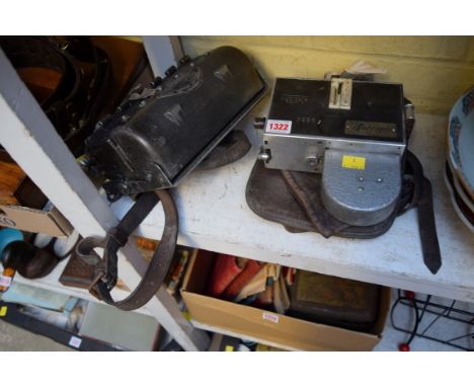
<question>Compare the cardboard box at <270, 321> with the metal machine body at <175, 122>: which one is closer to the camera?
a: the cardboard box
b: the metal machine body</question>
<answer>b</answer>
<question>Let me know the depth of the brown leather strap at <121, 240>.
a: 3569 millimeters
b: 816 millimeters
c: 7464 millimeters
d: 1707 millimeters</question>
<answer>b</answer>
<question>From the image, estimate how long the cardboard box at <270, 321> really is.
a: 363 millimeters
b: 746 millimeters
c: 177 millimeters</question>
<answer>a</answer>
